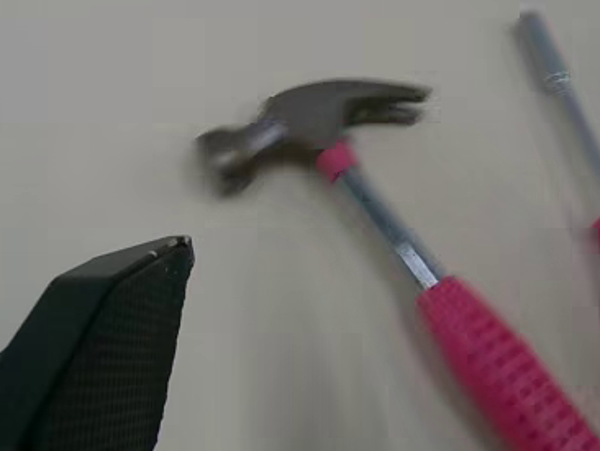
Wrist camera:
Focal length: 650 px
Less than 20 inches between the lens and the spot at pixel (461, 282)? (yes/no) yes
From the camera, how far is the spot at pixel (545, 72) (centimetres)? Close to 21.3 centimetres.
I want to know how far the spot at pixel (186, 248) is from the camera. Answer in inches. It's 4.1 inches away.
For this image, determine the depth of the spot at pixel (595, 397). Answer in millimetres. I'd say 161 millimetres.
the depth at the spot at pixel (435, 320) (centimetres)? About 16.5 centimetres from the camera.
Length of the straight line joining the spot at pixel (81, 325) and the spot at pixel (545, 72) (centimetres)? About 18.9 centimetres, straight-line.
